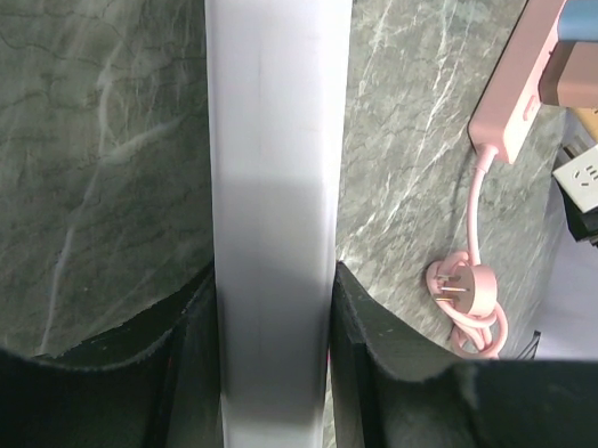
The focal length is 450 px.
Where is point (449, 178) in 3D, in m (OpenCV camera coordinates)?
(0.106, -0.032, 0.316)

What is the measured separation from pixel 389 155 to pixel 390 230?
0.050 meters

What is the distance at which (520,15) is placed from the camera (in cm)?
33.0

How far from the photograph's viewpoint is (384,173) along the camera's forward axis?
0.251 m

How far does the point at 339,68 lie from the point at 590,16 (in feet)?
0.998

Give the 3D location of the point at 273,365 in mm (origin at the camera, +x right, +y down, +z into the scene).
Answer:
(-7, 37, 116)

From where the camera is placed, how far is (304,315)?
110mm

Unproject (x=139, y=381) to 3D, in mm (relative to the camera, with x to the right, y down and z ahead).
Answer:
(-22, 21, 61)

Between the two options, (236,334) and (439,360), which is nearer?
(439,360)

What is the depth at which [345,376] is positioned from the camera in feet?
0.289

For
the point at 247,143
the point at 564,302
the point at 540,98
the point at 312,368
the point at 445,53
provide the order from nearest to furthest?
the point at 247,143, the point at 312,368, the point at 445,53, the point at 540,98, the point at 564,302

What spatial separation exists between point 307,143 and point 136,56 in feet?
0.228

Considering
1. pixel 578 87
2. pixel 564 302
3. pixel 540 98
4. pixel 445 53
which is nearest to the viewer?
pixel 445 53

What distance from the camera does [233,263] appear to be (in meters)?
0.106

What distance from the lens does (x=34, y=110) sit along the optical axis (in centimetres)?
11.5

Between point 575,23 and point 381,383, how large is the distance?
1.150 ft

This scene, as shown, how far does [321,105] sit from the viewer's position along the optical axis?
92 mm

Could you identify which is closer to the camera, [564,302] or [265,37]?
[265,37]

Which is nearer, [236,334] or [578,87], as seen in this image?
[236,334]

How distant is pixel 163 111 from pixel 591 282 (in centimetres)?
75.5

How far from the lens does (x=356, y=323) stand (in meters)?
0.092

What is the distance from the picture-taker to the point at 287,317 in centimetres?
11.1

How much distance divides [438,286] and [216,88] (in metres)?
0.268
